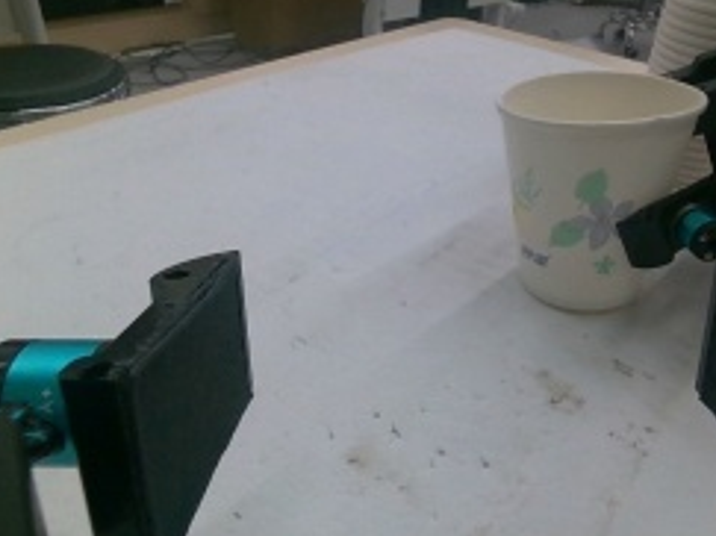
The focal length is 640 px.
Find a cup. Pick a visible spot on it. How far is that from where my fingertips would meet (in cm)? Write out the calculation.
Where the fingertips would meet: pixel (473, 328), depth ≈ 11.4 cm
Cup: pixel (599, 128), depth ≈ 22.3 cm
Ahead = object depth - fingertip depth = 22.3 - 11.4 = 10.9 cm
Right of the fingertips ≈ 5.4 cm
Down from the fingertips ≈ -6.3 cm
Straight-line distance = √(ahead² + right² + down²) = √(10.9² + 5.4² + (-6.3)²) = 13.7 cm
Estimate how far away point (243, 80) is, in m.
0.480
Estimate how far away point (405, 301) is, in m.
0.266
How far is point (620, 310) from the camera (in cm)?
27.2
